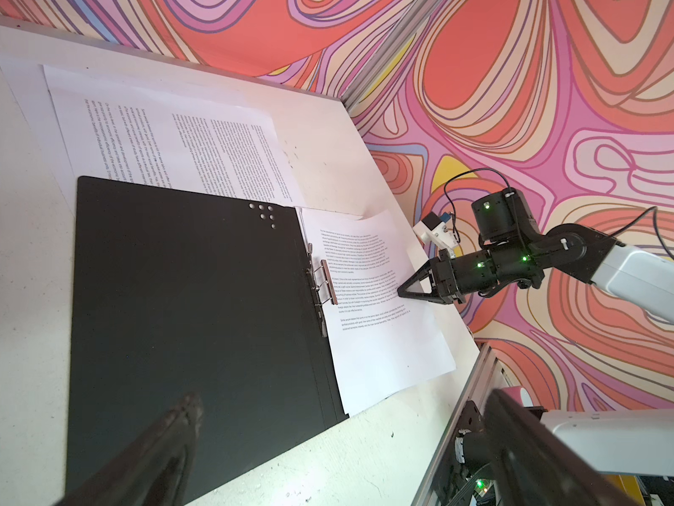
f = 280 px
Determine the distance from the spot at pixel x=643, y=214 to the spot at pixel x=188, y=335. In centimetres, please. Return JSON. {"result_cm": 74.4}
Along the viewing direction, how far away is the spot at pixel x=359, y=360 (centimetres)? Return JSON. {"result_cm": 43.6}
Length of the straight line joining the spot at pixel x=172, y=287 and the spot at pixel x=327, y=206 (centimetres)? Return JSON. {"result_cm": 30.5}
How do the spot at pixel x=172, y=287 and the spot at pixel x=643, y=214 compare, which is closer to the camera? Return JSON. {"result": "spot at pixel x=172, y=287"}
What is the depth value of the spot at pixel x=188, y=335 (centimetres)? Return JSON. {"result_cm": 30.5}
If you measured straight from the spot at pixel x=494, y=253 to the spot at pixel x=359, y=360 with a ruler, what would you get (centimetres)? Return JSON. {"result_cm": 25.6}
